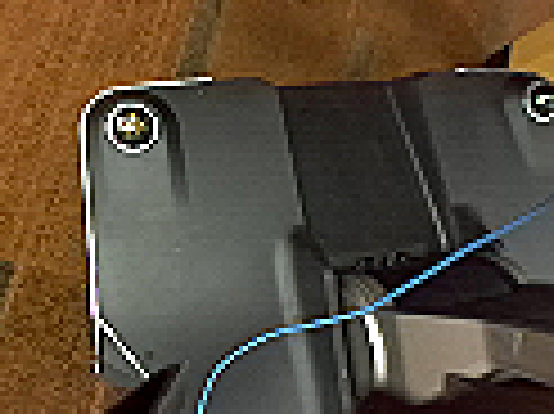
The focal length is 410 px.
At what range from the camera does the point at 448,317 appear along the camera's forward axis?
32.9 centimetres

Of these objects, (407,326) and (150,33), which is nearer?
(407,326)

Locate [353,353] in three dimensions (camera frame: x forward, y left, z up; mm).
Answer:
(389, -71, -137)

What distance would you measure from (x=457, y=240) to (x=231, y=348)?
29.8 cm

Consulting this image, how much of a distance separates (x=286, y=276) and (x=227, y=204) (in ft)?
0.32

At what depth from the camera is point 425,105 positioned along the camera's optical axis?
0.54 m

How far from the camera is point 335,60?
832 mm

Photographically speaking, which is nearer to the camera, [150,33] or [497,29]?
[150,33]

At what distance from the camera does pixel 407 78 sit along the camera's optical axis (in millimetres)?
557

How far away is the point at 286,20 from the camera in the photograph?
80.9 centimetres

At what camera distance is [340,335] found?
1.327 ft

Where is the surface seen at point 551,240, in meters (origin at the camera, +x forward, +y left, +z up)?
(0.535, -0.337, -0.042)

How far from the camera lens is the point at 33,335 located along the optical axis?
613mm

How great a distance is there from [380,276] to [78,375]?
1.674ft

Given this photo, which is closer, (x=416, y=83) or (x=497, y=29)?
(x=416, y=83)

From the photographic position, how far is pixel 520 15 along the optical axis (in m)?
0.99

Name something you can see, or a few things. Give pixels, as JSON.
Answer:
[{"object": "thin blue cable", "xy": [317, 326]}]

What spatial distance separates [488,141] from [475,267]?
0.21 meters
